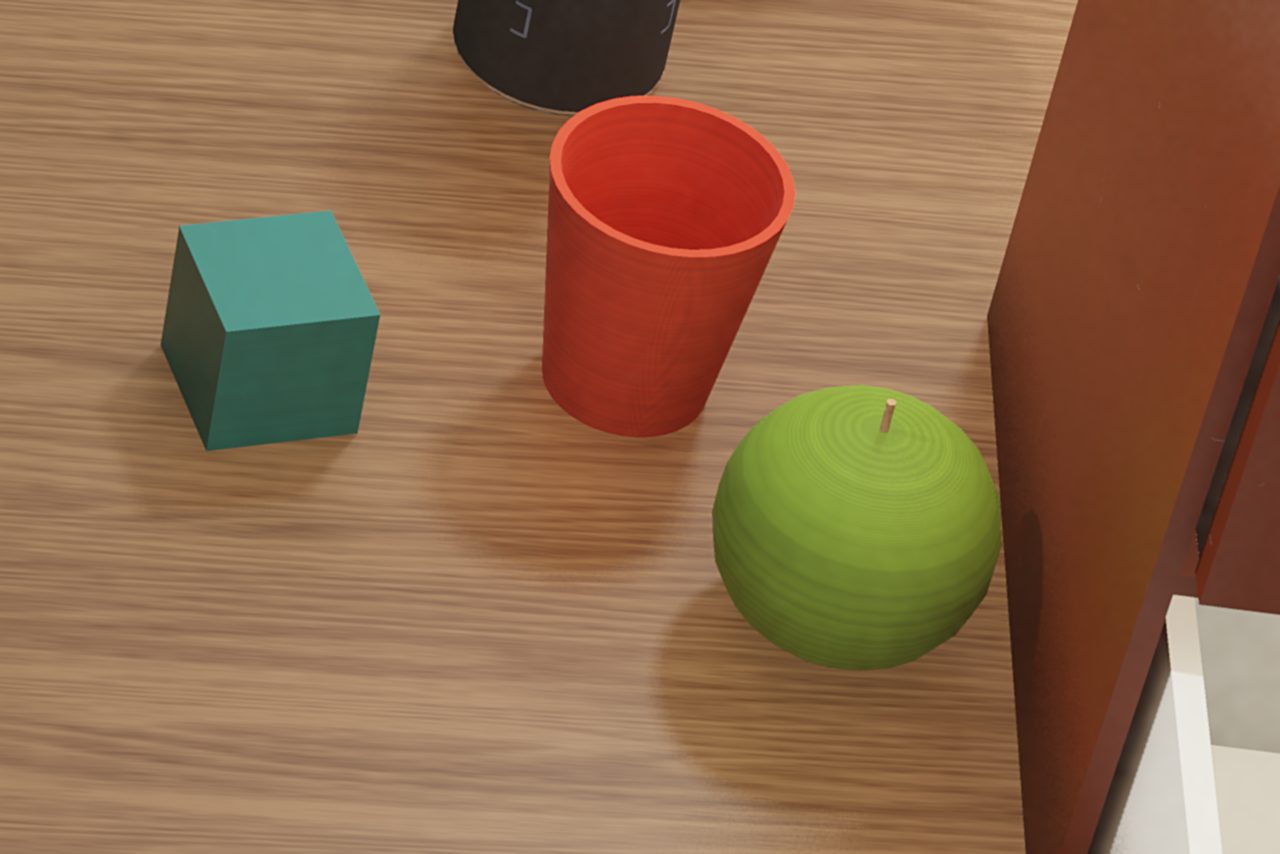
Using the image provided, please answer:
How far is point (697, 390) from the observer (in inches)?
62.00

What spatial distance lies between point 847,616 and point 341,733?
0.453 feet

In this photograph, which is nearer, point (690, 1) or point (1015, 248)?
point (1015, 248)

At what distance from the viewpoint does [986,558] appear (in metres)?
1.497

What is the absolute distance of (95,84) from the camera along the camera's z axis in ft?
5.429

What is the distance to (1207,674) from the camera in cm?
149.6

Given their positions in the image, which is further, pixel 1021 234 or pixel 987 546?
pixel 1021 234

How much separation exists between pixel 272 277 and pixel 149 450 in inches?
2.33

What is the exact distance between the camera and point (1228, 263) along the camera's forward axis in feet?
4.372

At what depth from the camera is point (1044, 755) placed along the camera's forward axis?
147.6 cm

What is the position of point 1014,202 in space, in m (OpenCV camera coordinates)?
(0.114, -0.068, 1.690)

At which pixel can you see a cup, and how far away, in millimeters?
(653, 257), 1523 millimeters

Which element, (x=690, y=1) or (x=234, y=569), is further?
(x=690, y=1)

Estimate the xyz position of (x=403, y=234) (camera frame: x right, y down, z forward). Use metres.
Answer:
(-0.069, -0.056, 1.629)

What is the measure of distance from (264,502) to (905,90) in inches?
11.53

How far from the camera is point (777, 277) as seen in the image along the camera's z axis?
1.644 metres

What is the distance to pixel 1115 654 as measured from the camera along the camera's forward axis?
4.604 ft

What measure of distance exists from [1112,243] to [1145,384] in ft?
0.249
